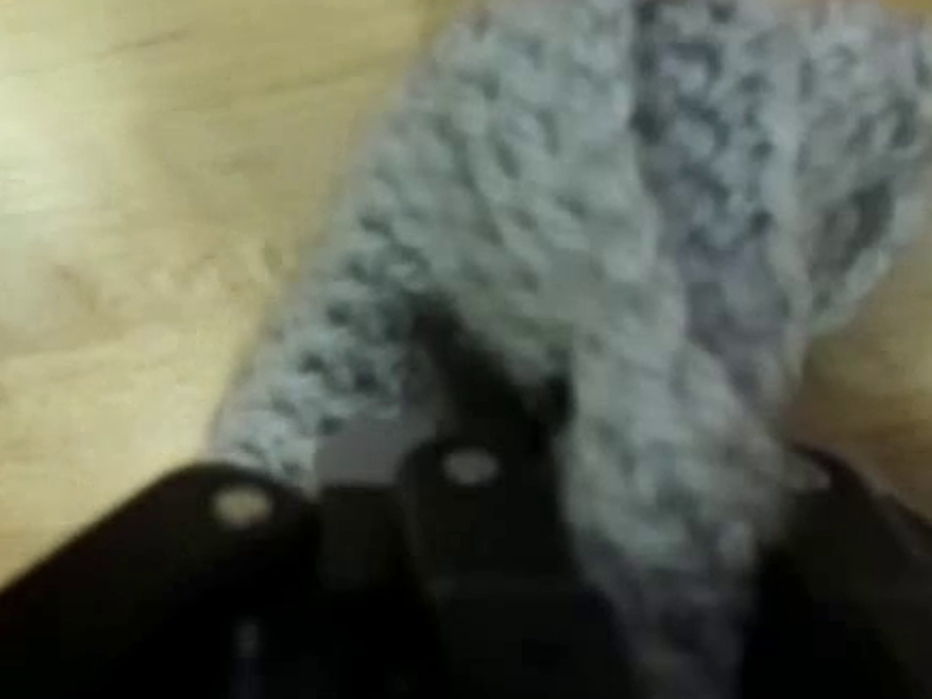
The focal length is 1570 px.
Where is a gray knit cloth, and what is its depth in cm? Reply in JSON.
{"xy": [640, 184], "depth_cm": 13.0}
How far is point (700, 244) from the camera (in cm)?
13.2
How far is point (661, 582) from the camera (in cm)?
12.3
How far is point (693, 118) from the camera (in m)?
0.133
